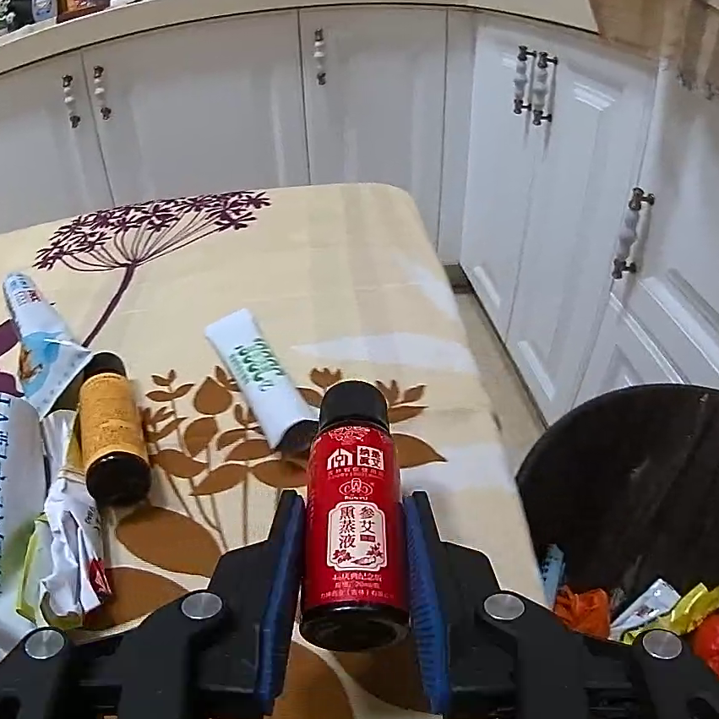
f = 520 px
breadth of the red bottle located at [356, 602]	2.1 centimetres
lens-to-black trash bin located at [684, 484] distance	30.8 centimetres
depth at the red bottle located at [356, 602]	9.6 centimetres
